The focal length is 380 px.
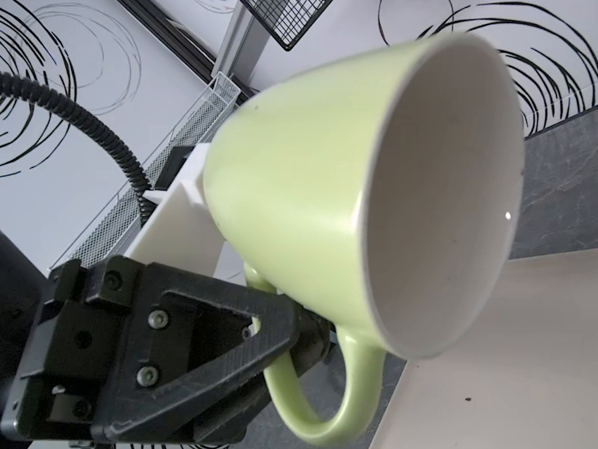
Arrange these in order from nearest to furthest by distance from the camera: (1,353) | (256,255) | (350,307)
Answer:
(350,307) < (256,255) < (1,353)

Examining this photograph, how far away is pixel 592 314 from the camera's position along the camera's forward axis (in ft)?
0.876

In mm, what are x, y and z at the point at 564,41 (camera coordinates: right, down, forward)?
(332, -212, 446)

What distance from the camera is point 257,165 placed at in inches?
4.66

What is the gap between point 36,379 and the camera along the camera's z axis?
149 mm

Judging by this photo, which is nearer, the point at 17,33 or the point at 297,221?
the point at 297,221

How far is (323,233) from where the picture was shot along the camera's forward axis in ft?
0.291

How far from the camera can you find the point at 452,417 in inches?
12.52

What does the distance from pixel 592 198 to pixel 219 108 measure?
2.282ft

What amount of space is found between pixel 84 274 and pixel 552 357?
0.322 metres

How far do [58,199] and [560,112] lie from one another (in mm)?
826

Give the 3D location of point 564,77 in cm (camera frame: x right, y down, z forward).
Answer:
(35.1, -18.1, 46.8)

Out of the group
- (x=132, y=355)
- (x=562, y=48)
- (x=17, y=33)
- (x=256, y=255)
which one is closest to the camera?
(x=256, y=255)

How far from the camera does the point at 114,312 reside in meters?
0.166

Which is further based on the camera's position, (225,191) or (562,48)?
(562,48)

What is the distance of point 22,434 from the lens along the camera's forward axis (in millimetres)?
141

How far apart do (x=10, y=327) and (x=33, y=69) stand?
0.713 m

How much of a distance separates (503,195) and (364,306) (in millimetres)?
68

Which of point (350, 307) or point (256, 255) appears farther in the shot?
point (256, 255)

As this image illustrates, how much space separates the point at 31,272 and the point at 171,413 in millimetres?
125

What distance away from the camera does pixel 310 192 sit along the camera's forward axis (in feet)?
0.304

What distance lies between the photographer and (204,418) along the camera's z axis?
0.536ft

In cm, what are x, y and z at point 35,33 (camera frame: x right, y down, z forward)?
(-45.8, -31.0, 78.1)
